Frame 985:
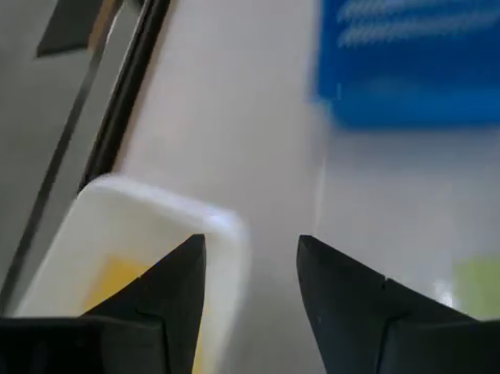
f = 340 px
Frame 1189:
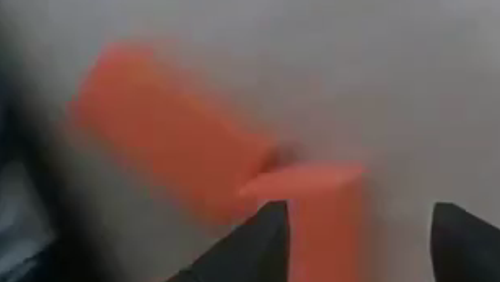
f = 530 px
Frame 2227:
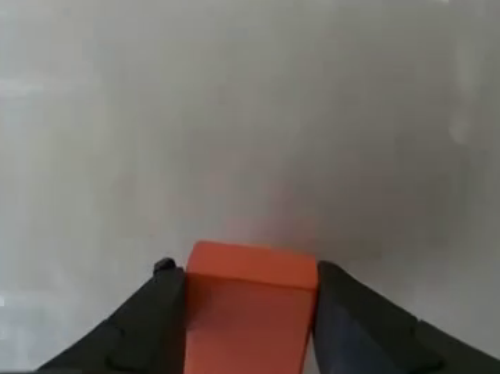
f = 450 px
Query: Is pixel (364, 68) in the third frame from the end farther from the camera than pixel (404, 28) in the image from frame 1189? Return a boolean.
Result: true
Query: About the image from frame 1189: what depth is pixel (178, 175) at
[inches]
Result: 7
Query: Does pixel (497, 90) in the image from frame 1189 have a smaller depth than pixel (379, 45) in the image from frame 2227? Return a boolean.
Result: false
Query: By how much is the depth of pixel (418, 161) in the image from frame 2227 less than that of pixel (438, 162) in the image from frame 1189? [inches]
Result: 2
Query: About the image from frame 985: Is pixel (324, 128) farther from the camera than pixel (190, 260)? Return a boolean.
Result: true
